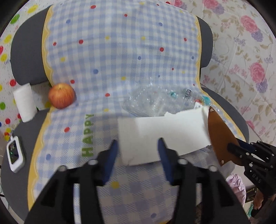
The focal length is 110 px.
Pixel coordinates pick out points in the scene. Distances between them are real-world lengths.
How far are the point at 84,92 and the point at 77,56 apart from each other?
11.6 cm

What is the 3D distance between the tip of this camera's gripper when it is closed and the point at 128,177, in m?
0.06

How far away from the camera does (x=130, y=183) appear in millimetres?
133

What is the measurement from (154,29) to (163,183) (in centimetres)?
39.8

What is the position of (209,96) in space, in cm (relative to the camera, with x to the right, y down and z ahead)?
(29.8, -8.3, 36.5)

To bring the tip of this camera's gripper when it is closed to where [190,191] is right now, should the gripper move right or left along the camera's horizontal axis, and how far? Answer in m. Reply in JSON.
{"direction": "right", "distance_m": 0.032}

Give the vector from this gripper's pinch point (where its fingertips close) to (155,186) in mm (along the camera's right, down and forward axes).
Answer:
(27, 69, 1)

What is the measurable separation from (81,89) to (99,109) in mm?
111

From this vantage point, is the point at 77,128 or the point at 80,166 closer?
the point at 80,166

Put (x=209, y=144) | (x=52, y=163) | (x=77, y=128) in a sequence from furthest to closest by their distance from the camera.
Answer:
(x=77, y=128) → (x=209, y=144) → (x=52, y=163)

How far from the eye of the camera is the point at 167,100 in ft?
0.99

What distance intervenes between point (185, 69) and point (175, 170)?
41.6cm

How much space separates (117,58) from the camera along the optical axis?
263 millimetres

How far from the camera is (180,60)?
34.1cm

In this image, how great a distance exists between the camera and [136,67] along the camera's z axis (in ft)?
0.99

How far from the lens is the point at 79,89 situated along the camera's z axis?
288 millimetres

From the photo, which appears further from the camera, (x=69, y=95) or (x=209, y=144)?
(x=69, y=95)

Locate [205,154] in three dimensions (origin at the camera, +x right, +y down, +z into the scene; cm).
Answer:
(13.9, 7.8, 17.6)

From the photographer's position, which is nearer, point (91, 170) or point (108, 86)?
point (91, 170)

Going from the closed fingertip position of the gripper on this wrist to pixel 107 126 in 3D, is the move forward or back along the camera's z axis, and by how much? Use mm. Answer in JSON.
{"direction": "forward", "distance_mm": 79}

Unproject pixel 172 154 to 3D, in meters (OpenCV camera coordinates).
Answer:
(0.031, 0.034, 0.087)

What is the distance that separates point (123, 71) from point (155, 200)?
1.058ft

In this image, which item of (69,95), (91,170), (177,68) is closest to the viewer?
(91,170)

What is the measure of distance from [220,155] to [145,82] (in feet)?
1.01

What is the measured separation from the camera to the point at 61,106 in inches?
9.62

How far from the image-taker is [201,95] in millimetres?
361

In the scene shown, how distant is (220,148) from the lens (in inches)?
6.06
